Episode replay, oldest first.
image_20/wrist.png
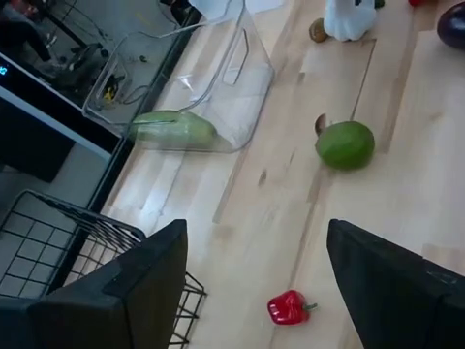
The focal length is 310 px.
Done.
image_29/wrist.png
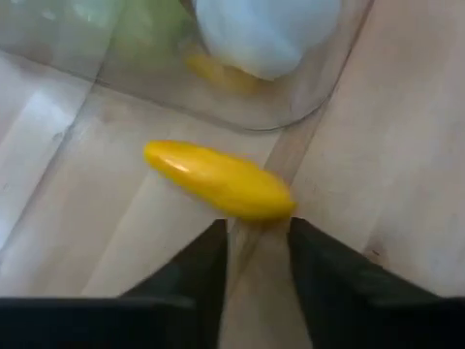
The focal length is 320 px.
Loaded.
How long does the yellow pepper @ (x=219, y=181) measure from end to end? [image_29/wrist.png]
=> 2.4 inches.
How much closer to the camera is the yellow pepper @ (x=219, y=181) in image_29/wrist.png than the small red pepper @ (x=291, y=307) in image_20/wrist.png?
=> 6.3 inches.
